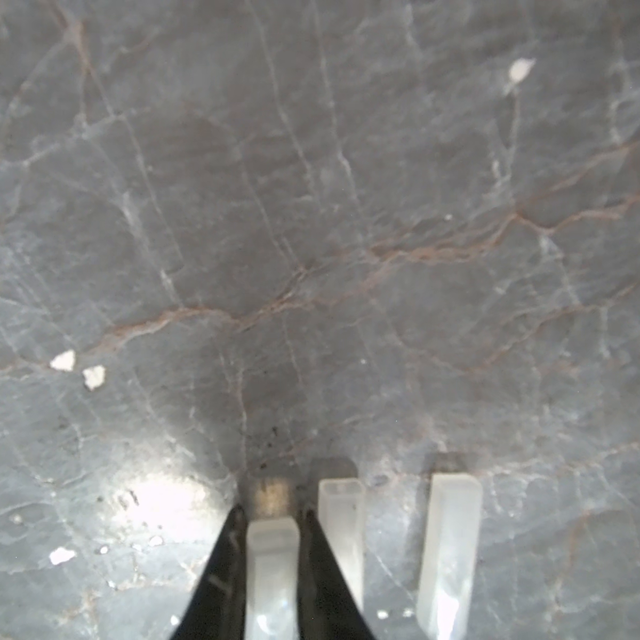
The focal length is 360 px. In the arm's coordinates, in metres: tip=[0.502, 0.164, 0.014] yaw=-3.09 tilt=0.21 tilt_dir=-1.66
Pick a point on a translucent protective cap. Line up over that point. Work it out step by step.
Translucent protective cap: at (272, 558)
Going straight down, the gripper lands at: (279, 524)
Gap right in the picture ≈ -0.003 m
Gap up in the picture ≈ 0.004 m
Picture right, in the arm's axes = (cos(yaw), sin(yaw)) = (cos(-3.09), sin(-3.09)) = (-0.999, -0.052)
Picture up, in the arm's axes = (-sin(yaw), cos(yaw)) = (0.052, -0.999)
Move = gap right × picture right + gap up × picture up = -0.003 × (-0.999, -0.052) + 0.004 × (0.052, -0.999) = (0.003, -0.004) m
New position = tip + move = (0.502, 0.164) + (0.003, -0.004) = (0.505, 0.160) m
Distance to move = √(0.003² + (-0.004)²) = 0.005 m
Already lined up (within 0.02 m)? 0.005 < 0.02, so yes
